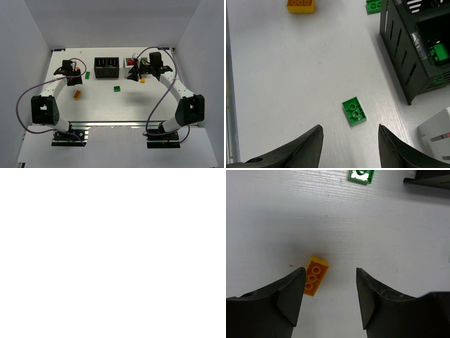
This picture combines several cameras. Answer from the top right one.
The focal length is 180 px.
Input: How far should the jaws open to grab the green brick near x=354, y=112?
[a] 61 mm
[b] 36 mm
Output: [b] 36 mm
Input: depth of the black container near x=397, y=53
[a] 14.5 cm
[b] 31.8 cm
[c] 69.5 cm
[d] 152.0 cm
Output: [b] 31.8 cm
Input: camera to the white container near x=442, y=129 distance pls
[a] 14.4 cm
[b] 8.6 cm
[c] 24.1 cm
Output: [c] 24.1 cm
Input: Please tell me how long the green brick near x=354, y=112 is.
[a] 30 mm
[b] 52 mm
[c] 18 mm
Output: [b] 52 mm
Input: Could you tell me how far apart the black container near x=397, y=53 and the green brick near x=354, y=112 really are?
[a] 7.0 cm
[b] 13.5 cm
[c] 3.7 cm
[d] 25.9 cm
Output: [b] 13.5 cm
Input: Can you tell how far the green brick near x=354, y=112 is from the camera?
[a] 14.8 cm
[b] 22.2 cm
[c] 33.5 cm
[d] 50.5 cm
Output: [c] 33.5 cm
